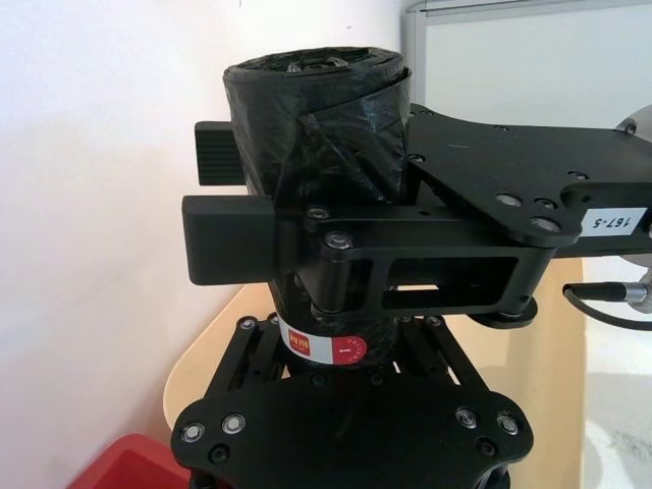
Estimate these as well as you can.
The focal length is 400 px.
Prompt: Estimate how far from the lens the garbage bag at (x=315, y=111) is. Round it.
Response: It's 9 centimetres away.

Prompt: How far away from the viewer does the point at (x=610, y=158) sit? Round it.
Response: It's 12 centimetres away.

Prompt: What's the distance to the point at (x=130, y=460) from the camera position? Round it.
Response: 23 centimetres or so.

Prompt: Depth to the point at (x=302, y=391), please. Round it.
Response: Roughly 10 centimetres.

Prompt: distance camera the point at (x=585, y=149)
Round it.
Response: 12 centimetres, roughly.

Prompt: Determine whether the point at (x=128, y=266) is positioned at a distance of less than 60 centimetres from the camera.
Response: yes

